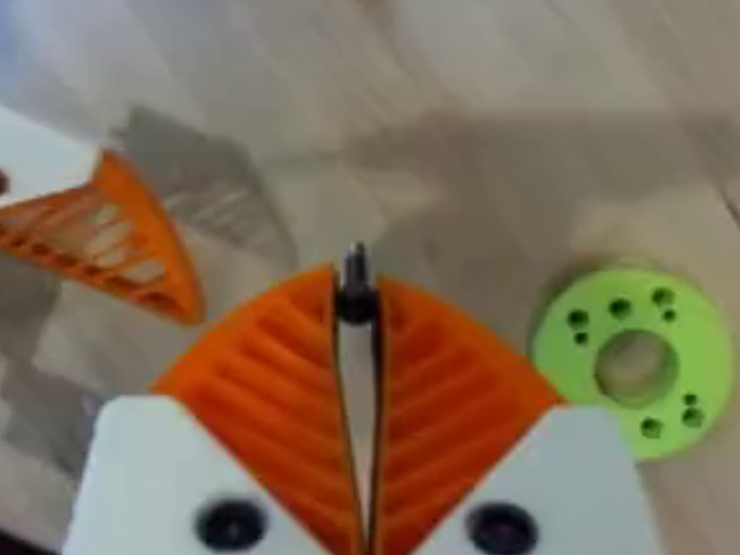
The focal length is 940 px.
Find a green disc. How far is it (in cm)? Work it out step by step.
Pixel: (630, 311)
Edge pixels: (564, 289), (718, 415)
Apparent size = sqrt((718 - 564)**2 + (415 - 289)**2) = 199 px
Physical size ~ 9.0 cm
Distance = focal length * physical size / apparent size = 940 * 9.0 / 199 = 42.5 cm
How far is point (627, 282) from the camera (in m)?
0.421
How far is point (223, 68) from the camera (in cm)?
44.2
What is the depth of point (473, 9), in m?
0.427
